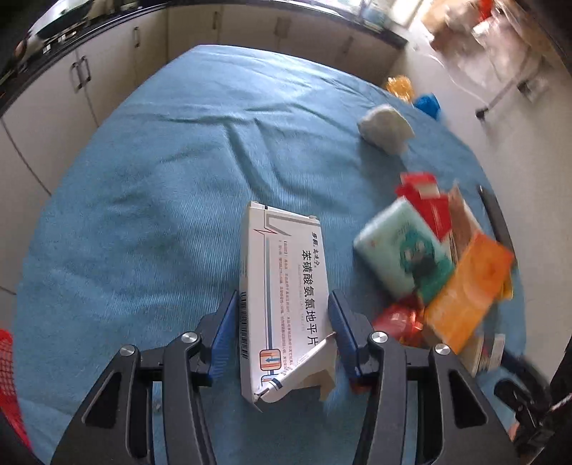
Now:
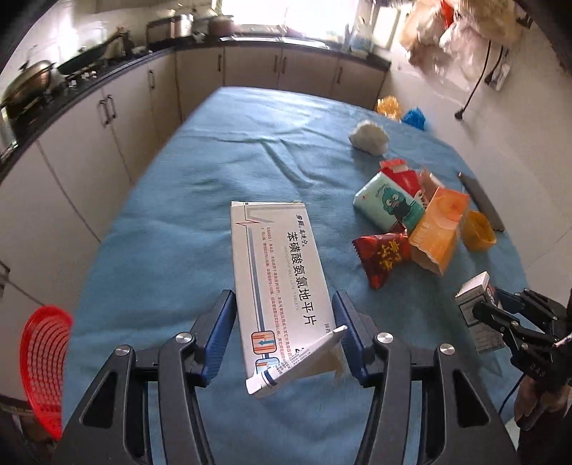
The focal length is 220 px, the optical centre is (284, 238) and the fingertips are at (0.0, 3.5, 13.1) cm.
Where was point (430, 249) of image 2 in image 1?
[449, 334]
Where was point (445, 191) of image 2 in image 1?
[484, 240]
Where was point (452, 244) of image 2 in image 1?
[476, 326]
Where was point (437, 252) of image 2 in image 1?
[457, 339]
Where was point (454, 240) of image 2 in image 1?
[482, 319]
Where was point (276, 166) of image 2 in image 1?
[239, 168]
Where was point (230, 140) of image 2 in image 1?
[182, 119]
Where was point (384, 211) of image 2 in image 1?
[399, 268]
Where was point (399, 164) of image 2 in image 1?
[427, 182]
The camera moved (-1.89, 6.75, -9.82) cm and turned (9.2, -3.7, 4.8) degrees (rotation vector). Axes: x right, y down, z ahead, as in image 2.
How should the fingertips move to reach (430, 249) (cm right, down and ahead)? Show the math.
In image 1: (449, 334)
Lens distortion: too large to triangulate
Estimated depth ≈ 19.7 cm
Right of the camera ≈ 15.5 cm
Down from the camera ≈ 1.2 cm
From the fingertips = (right, down, depth) − fingertips = (15.5, 1.2, 19.7) − (0.0, 3.5, 13.1) = (15.5, -2.3, 6.6) cm
Between the fingers? no
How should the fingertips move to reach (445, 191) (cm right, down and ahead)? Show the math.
In image 1: (484, 240)
Lens distortion: too large to triangulate
Estimated depth ≈ 21.7 cm
Right of the camera ≈ 20.2 cm
Down from the camera ≈ -5.9 cm
From the fingertips = (right, down, depth) − fingertips = (20.2, -5.9, 21.7) − (0.0, 3.5, 13.1) = (20.2, -9.4, 8.6) cm
Between the fingers? no
